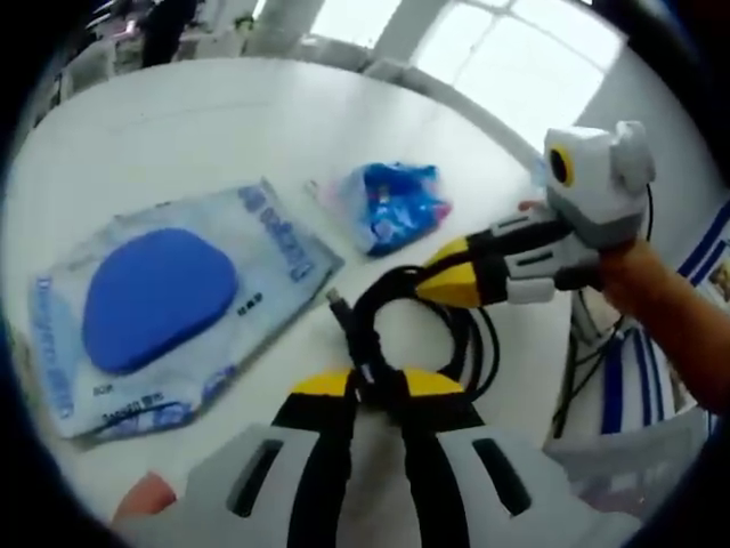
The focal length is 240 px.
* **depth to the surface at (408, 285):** 176 mm
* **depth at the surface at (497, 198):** 454 mm
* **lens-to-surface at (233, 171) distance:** 179 mm
